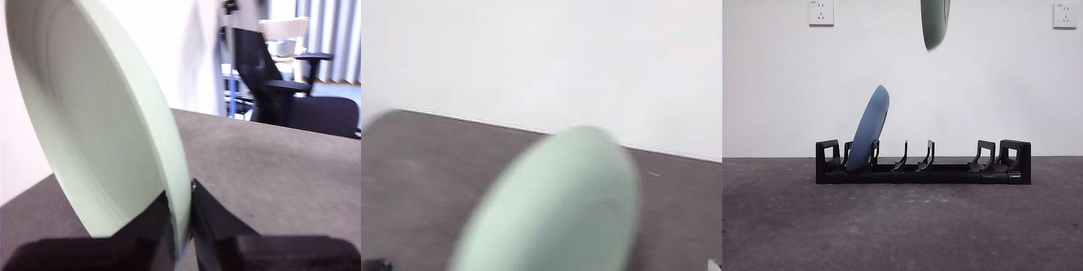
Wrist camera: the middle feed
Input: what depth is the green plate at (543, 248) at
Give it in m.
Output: approximately 0.357 m
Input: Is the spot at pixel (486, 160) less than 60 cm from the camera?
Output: no
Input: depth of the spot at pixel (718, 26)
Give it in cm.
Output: approximately 77.8 cm
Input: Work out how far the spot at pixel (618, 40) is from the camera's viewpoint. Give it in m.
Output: approximately 0.868 m
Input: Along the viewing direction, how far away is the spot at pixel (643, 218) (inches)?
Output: approximately 33.1 in
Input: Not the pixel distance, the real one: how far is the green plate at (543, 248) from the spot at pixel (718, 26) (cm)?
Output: approximately 54.2 cm
